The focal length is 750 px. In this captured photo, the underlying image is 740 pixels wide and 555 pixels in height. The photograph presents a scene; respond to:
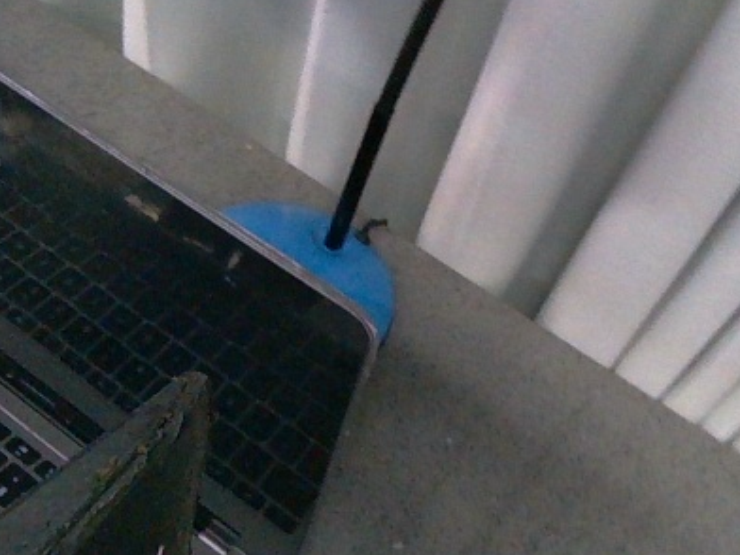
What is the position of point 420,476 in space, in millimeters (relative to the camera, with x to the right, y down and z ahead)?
(28, 107, 411)

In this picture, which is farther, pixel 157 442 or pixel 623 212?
pixel 623 212

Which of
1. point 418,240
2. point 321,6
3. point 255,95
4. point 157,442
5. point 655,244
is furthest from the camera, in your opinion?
point 255,95

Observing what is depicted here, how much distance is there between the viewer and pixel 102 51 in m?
0.59

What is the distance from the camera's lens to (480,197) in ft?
1.53

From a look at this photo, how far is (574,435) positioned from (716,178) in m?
0.18

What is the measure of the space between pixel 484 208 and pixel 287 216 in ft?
0.41

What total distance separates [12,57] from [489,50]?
1.171ft

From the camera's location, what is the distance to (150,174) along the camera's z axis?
0.694ft

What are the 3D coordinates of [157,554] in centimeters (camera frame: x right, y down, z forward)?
(-2.3, 3.1, 8.9)

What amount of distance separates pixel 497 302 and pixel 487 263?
0.03 metres

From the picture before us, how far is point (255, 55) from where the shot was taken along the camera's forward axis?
22.79 inches

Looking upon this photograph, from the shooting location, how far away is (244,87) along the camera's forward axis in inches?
23.52

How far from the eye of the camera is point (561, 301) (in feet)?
1.61

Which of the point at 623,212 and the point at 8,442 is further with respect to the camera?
the point at 623,212

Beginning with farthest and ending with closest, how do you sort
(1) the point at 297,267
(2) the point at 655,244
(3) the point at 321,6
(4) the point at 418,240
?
(4) the point at 418,240
(3) the point at 321,6
(2) the point at 655,244
(1) the point at 297,267

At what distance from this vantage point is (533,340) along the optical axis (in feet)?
1.62

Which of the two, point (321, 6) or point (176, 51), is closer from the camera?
point (321, 6)

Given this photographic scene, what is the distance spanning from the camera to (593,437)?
0.45 m

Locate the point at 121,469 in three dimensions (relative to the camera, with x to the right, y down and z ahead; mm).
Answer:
(-25, 19, 80)

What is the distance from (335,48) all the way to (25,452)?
0.28 metres

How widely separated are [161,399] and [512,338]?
0.42m

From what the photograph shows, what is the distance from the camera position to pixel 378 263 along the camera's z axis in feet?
1.59
